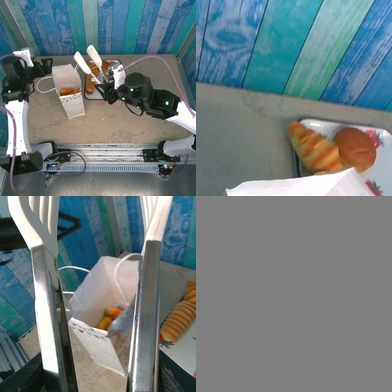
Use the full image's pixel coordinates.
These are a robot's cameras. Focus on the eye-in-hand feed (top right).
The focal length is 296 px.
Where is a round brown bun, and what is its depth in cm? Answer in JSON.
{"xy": [354, 148], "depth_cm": 57.6}
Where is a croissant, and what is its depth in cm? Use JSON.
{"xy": [315, 148], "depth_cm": 53.3}
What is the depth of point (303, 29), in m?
0.572
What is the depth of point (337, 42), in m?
0.607
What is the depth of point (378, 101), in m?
0.762
